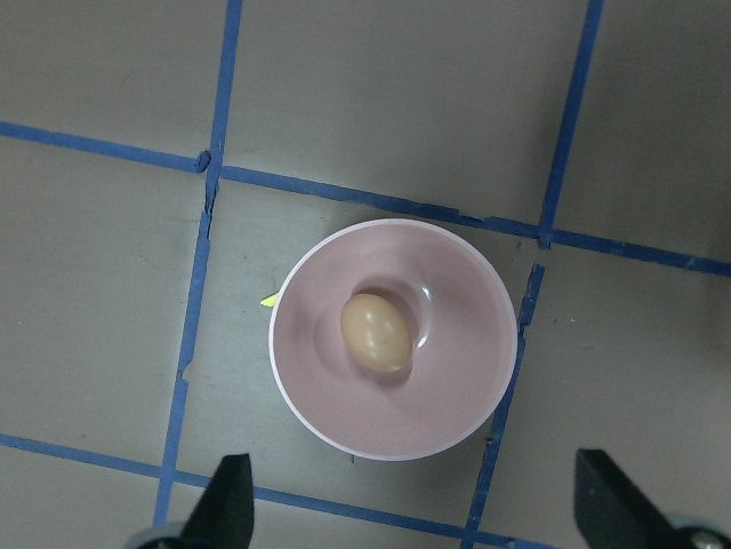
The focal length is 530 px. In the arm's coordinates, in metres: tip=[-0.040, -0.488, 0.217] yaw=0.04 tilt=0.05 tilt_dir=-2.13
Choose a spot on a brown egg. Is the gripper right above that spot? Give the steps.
Brown egg: at (377, 334)
Where the gripper would land: (395, 319)
Gap right in the picture ≈ -0.012 m
Gap up in the picture ≈ -0.010 m
Picture right, in the arm's axes = (cos(yaw), sin(yaw)) = (cos(0.04), sin(0.04)) = (0.999, 0.040)
Picture up, in the arm's axes = (-sin(yaw), cos(yaw)) = (-0.040, 0.999)
Move = gap right × picture right + gap up × picture up = -0.012 × (0.999, 0.040) + (-0.010) × (-0.040, 0.999) = (-0.012, -0.010) m
Goal = tip + move = (-0.040, -0.488) + (-0.012, -0.010) = (-0.052, -0.498) m
Distance to move = √((-0.012)² + (-0.010)²) = 0.016 m
Lined up (within 0.02 m)? 0.016 < 0.02, so yes
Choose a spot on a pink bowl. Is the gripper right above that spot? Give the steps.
Pink bowl: at (415, 412)
Where the gripper would land: (395, 319)
Gap right in the picture ≈ 0.013 m
Gap up in the picture ≈ -0.065 m
Picture right, in the arm's axes = (cos(yaw), sin(yaw)) = (cos(0.04), sin(0.04)) = (0.999, 0.040)
Picture up, in the arm's axes = (-sin(yaw), cos(yaw)) = (-0.040, 0.999)
Move = gap right × picture right + gap up × picture up = 0.013 × (0.999, 0.040) + (-0.065) × (-0.040, 0.999) = (0.016, -0.064) m
Goal = tip + move = (-0.040, -0.488) + (0.016, -0.064) = (-0.024, -0.552) m
Distance to move = √(0.016² + (-0.064)²) = 0.066 m
Lined up (within 0.02 m)? 0.066 ≥ 0.02, so no
